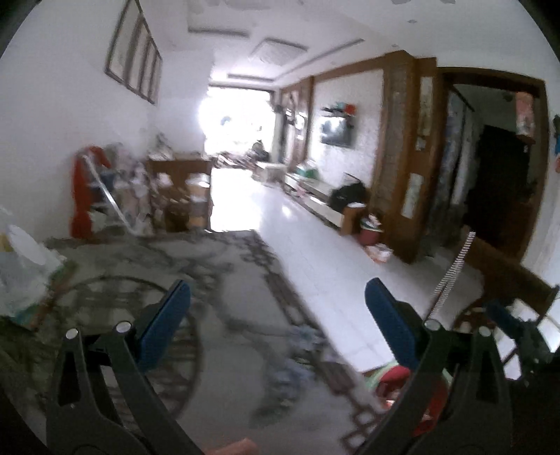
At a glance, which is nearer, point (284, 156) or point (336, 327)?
point (336, 327)

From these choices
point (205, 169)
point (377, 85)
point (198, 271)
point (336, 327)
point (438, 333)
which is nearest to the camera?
point (438, 333)

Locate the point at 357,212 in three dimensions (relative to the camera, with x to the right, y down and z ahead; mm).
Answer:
(991, -92, 2569)

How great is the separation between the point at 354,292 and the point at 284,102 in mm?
4729

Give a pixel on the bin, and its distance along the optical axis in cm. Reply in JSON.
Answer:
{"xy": [392, 380], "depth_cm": 37.4}

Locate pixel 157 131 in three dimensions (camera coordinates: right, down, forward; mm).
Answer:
(-1909, -1392, 2824)

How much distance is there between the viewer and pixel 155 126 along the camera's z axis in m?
2.71

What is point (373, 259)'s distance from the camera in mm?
2117

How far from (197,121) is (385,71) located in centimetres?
287.0

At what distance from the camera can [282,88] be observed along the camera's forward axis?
4805mm

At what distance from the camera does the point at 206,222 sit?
4.000 ft

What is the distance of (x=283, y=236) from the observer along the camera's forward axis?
97.25 inches

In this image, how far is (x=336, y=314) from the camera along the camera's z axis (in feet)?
4.52

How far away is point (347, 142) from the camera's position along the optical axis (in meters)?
2.90

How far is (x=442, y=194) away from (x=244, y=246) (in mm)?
2327

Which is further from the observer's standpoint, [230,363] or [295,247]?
[295,247]

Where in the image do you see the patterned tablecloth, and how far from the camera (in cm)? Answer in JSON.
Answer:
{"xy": [224, 315], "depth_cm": 39.8}

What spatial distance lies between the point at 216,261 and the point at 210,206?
0.69 meters

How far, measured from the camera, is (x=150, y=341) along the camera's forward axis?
0.06 m
